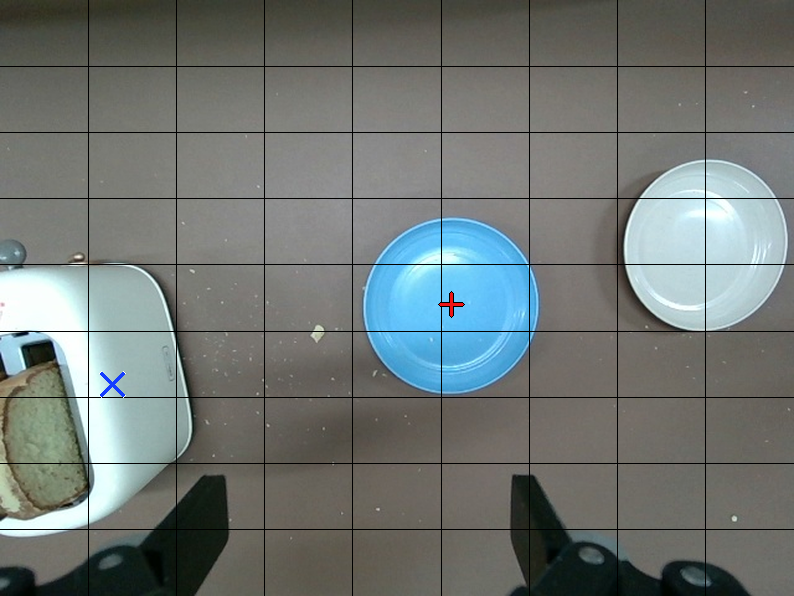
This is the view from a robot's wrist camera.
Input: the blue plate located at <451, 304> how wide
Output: Roughly 20.0 centimeters
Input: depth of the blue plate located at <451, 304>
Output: Roughly 55.5 centimeters
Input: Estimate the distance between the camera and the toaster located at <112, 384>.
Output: Roughly 40.3 centimeters
